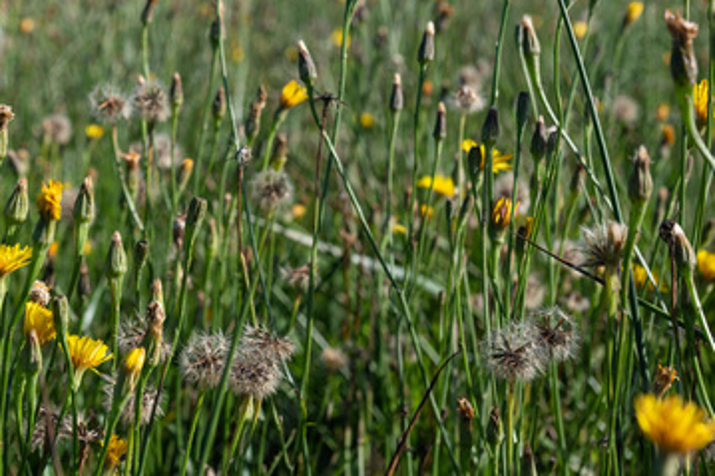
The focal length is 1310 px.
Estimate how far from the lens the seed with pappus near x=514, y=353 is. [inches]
Maybe 22.5 in.

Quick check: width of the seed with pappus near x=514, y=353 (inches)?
The seed with pappus near x=514, y=353: about 1.1 in.

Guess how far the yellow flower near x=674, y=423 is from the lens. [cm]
Depth: 41.1 cm.

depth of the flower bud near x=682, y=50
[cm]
It's about 48.3 cm away.

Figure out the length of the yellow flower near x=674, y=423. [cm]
2.6 cm.

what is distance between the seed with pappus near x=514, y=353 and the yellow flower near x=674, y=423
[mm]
approx 161 mm

